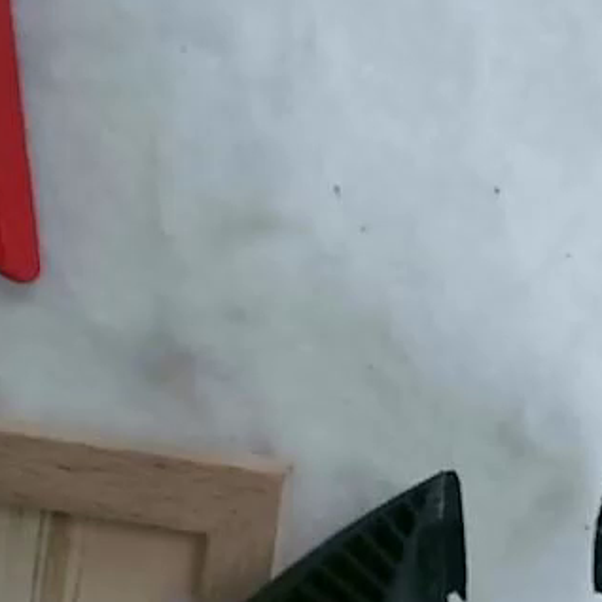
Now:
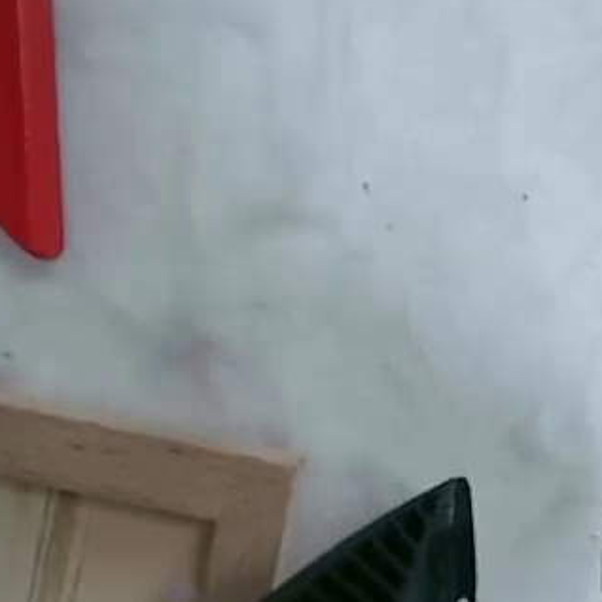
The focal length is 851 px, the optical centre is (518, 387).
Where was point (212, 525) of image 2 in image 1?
[204, 537]
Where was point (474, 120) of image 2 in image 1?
[442, 117]
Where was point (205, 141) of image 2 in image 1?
[174, 153]
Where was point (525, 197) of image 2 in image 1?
[497, 192]
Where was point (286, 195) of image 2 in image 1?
[258, 204]
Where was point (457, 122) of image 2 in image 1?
[425, 120]
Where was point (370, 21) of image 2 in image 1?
[331, 24]
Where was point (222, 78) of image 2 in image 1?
[187, 90]
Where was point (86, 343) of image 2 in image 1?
[68, 362]
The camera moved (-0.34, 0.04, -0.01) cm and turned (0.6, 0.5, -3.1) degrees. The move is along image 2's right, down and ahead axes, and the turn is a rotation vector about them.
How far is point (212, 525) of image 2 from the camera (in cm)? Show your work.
Same point in image 1: (204, 537)
Lens distortion: small
With the camera's turn undone = (204, 537) rotated by (-0.6, -0.5, 3.1) degrees = (187, 529)
Shift in x = 187 - 212 = -25 px
Pixels from centre = 187 - 518 = -331 px
Depth = (focal length · move right - pixels from centre · move ahead) / shift = (851 · (-0.34) - (-331) · (-0.01)) / (-25) = (-289.34 - 3.31) / (-25) = -292.65 / (-25) = 11.7 cm
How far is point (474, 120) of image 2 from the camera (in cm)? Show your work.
Same point in image 1: (442, 117)
Lens distortion: small
With the camera's turn undone = (442, 117) rotated by (-0.6, -0.5, 3.1) degrees = (449, 123)
Shift in x = 449 - 474 = -25 px
Pixels from centre = 449 - 518 = -69 px
Depth = (focal length · move right - pixels from centre · move ahead) / shift = (851 · (-0.34) - (-69) · (-0.01)) / (-25) = (-289.34 - 0.69) / (-25) = -290.03 / (-25) = 11.6 cm
